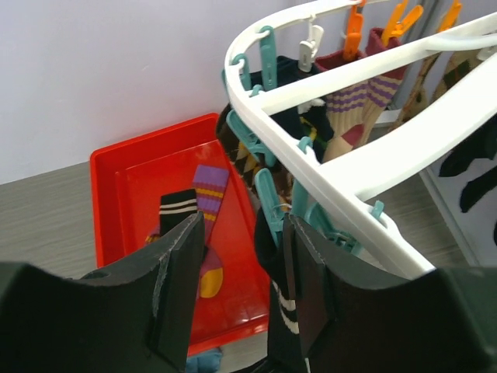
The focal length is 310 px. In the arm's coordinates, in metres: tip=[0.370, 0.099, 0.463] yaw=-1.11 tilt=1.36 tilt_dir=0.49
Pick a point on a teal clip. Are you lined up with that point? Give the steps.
Teal clip: pixel (268, 198)
Going straight down, the gripper lands at: (282, 311)
Offset right in the picture ≈ 0.010 m, ignoring height (the point only appears left of the landing spot because of the viewpoint)
Offset up in the picture ≈ 0.025 m
Picture right, in the arm's axes = (cos(yaw), sin(yaw)) = (cos(-1.11), sin(-1.11)) = (0.445, -0.896)
Picture up, in the arm's axes = (-sin(yaw), cos(yaw)) = (0.896, 0.445)
Move = offset right × picture right + offset up × picture up = 0.010 × (0.445, -0.896) + 0.025 × (0.896, 0.445) = (0.027, 0.002) m
New position = tip + move = (0.370, 0.099) + (0.027, 0.002) = (0.397, 0.101) m
Distance to move = √(0.027² + 0.002²) = 0.027 m
Lined up (within 0.02 m)? 0.027 ≥ 0.02, so no
